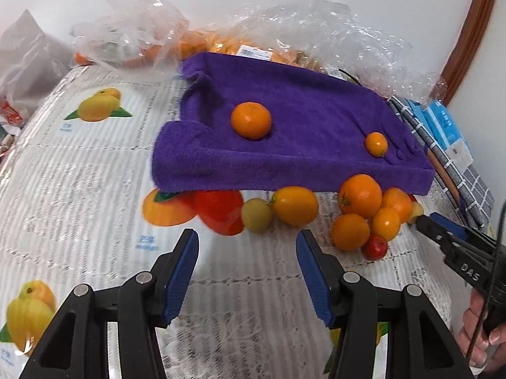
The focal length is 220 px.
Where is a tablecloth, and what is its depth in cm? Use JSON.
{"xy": [69, 180], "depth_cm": 15.4}
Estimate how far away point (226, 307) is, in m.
0.13
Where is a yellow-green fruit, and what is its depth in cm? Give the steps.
Pixel: (257, 215)
Endpoints: (257, 197), (257, 234)
Apparent span = 234 - 197 = 37 px
Actual span: about 2.7 cm
Distance from the camera = focal length * actual span / apparent span = 220 * 2.7 / 37 = 16.1 cm
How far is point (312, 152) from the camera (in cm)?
24.2
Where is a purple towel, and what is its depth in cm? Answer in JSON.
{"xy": [306, 114], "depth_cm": 29.3}
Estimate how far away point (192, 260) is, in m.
0.10
